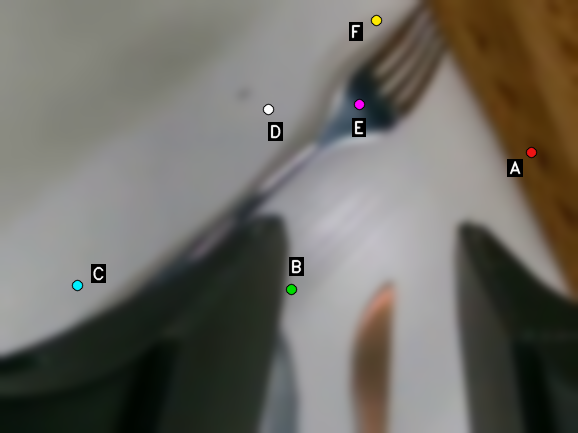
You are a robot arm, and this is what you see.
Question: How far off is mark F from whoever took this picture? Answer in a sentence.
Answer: Mark F appears at a camera distance of 229 mm.

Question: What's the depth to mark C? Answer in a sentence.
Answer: The distance between the lens and mark C is 204 mm.

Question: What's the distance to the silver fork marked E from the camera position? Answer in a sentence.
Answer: The camera sees the silver fork marked E at a depth of 230 mm.

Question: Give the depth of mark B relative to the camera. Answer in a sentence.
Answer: Mark B sits 233 mm from the camera.

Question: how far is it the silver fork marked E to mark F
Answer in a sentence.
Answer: A straight line from the silver fork marked E to mark F would be 28 mm long.

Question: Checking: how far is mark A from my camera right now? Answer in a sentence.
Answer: The scene depth at mark A is 241 mm.

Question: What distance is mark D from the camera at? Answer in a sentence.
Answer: Mark D is at a depth of 219 mm.

